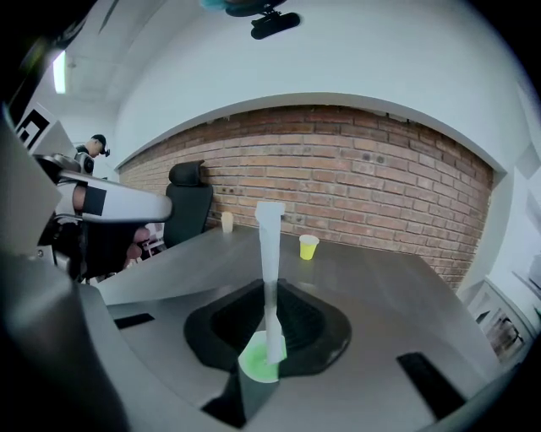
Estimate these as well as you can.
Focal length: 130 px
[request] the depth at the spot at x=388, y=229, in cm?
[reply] The spot at x=388, y=229 sits about 48.5 cm away.
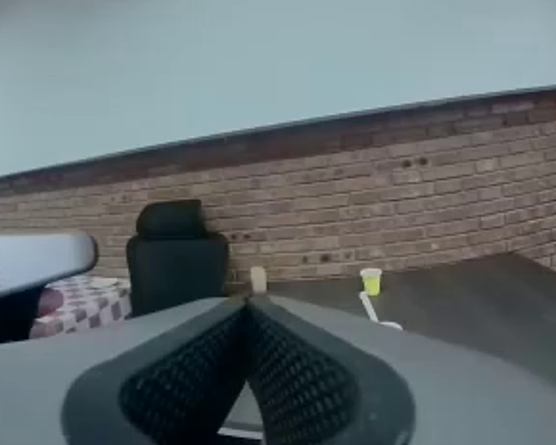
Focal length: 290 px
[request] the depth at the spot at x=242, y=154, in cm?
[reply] The spot at x=242, y=154 sits about 120.4 cm away.
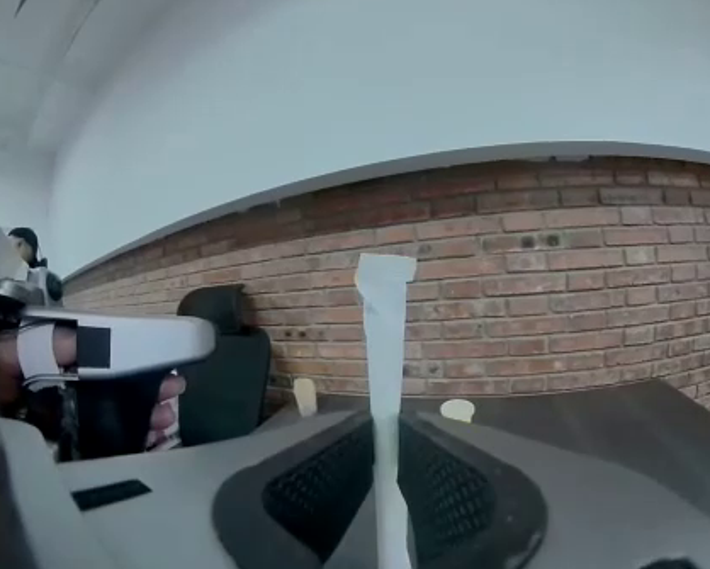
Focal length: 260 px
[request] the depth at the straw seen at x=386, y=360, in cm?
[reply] The straw seen at x=386, y=360 sits about 10.1 cm away.
